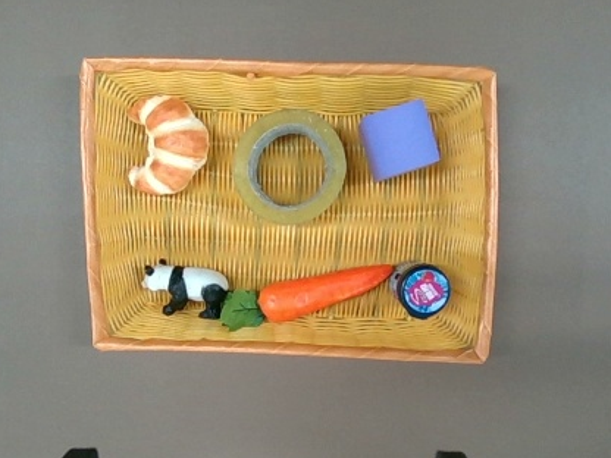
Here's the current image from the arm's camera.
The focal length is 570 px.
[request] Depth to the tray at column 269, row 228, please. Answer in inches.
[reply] 24.2
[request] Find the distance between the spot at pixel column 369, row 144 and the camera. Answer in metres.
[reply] 0.554
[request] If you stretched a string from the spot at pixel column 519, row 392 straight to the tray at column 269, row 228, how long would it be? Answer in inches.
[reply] 13.0
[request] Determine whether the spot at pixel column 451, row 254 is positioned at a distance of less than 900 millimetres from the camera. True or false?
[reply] True.
